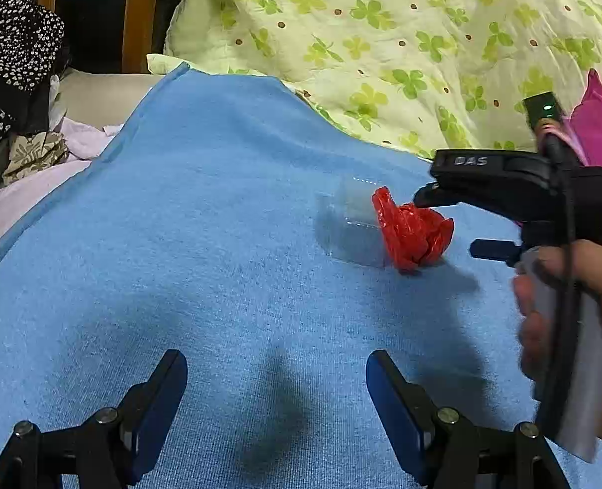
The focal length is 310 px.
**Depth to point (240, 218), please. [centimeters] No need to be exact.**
29 cm.

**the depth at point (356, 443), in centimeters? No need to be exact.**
15 cm.

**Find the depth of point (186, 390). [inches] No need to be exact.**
6 in.

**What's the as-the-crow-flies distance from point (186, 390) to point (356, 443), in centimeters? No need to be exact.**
10 cm.

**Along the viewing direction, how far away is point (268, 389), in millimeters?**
163 mm.

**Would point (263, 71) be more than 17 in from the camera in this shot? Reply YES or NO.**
YES.

